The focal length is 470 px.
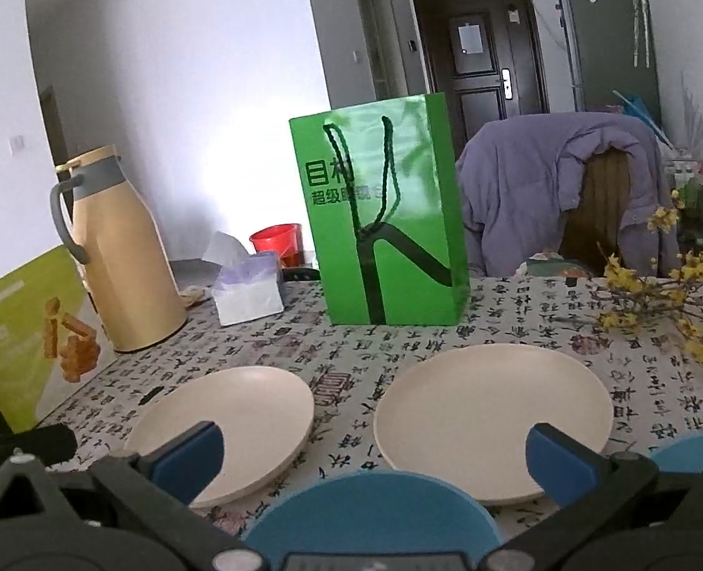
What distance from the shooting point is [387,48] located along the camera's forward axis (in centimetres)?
381.5

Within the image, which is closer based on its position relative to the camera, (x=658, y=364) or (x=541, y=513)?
(x=541, y=513)

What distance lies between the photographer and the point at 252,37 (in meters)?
2.710

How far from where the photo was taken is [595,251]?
102.7 centimetres

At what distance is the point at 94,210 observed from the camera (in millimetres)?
615

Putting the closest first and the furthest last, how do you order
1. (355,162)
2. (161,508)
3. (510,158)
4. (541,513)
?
(161,508) < (541,513) < (355,162) < (510,158)

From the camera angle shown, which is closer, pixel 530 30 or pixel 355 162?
pixel 355 162

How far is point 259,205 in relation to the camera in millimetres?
3280

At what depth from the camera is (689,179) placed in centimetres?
148.7

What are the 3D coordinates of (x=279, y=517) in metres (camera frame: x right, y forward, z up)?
(-0.045, 0.252, -0.138)

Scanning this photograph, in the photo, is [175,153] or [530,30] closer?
[175,153]

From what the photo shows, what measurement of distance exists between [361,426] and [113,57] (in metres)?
4.003

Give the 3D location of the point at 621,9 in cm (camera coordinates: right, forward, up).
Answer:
(162.9, 215.0, 175.8)

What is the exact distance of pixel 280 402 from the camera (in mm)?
463

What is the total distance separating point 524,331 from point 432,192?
0.633 feet

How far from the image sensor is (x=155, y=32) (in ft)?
9.678

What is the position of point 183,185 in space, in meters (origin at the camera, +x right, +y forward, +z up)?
(-1.333, 3.470, 0.800)

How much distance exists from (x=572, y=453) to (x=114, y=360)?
2.355 feet

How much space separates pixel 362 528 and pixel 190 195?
3581 millimetres

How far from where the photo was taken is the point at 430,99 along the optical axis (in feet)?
1.581

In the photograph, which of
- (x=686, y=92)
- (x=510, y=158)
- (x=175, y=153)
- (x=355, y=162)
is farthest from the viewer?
(x=175, y=153)

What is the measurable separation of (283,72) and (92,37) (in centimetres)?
203.9

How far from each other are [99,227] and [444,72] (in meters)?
4.617
